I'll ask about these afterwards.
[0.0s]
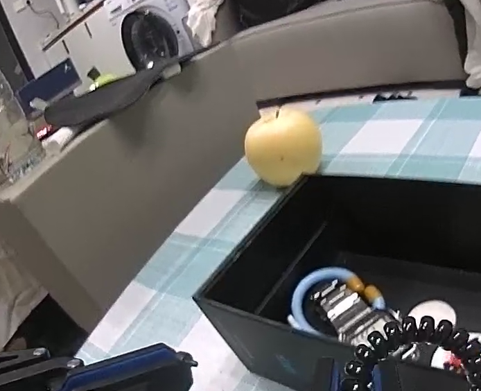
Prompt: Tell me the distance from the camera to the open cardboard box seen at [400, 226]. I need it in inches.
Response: 10.1 inches

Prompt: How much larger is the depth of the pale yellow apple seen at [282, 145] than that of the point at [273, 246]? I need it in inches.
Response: 5.0 inches

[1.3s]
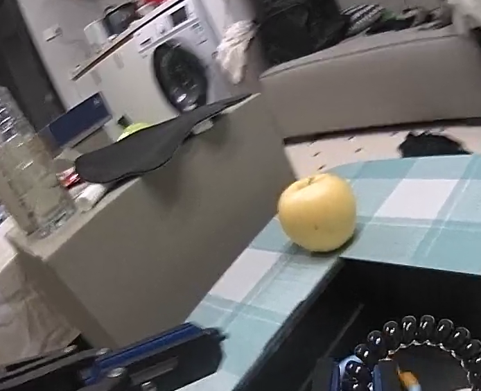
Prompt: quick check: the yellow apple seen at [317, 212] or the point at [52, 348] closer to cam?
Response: the yellow apple seen at [317, 212]

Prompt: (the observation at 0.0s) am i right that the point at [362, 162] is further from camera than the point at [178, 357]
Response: yes

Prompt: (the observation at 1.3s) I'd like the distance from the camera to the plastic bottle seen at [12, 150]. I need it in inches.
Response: 18.2 inches

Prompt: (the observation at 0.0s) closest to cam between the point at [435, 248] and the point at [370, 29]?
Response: the point at [435, 248]

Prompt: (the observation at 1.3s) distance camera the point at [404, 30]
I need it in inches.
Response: 53.5 inches

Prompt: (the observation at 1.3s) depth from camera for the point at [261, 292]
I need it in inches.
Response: 16.1 inches

